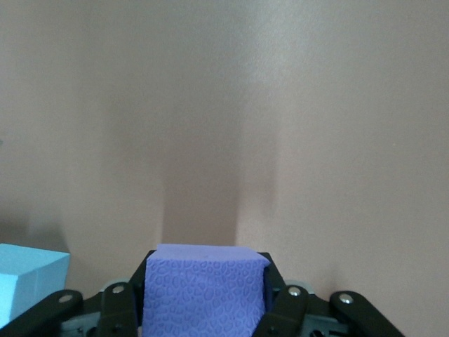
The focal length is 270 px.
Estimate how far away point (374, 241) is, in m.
0.231
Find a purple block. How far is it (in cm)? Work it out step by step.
Position in the image: (205, 289)
Endpoints: (145, 290), (262, 294)
Span in the image = √((262 - 145)² + (294 - 290)²) = 117 px
Real span ≈ 5.5 cm
Depth = focal length · real span / span in the image = 270 · 5.5 / 117 = 12.7 cm
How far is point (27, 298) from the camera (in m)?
0.185
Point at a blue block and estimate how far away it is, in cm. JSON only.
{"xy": [33, 273], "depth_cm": 18.7}
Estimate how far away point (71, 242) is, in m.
0.231
